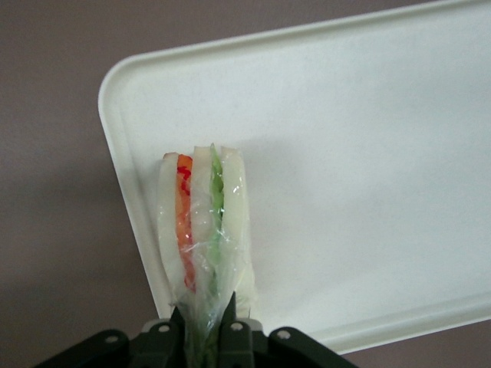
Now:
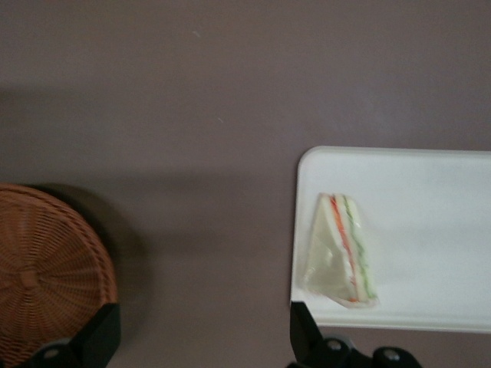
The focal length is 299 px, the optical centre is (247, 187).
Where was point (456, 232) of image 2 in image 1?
[424, 170]
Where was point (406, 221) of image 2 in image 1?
[337, 172]
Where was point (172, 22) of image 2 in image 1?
out of view
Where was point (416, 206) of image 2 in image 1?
[348, 141]
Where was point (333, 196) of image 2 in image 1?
[190, 156]
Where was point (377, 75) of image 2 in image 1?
out of view
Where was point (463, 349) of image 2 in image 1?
[466, 349]
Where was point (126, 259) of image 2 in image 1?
out of view
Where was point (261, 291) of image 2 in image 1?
hidden
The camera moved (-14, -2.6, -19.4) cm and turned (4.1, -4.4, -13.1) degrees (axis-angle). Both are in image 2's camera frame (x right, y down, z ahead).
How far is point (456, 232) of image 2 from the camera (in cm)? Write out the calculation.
Same point in image 1: (424, 170)
Lens distortion: small
Corrected for the turn = (424, 170) rotated by (-4.1, 4.4, 13.1) degrees = (454, 236)
Parallax in y = 236 - 232 = 4 px, too small to triangulate
Depth ≈ 42.7 cm
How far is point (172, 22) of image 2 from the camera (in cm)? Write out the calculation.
Same point in image 1: out of view, so can't triangulate
Depth ≈ 40.2 cm
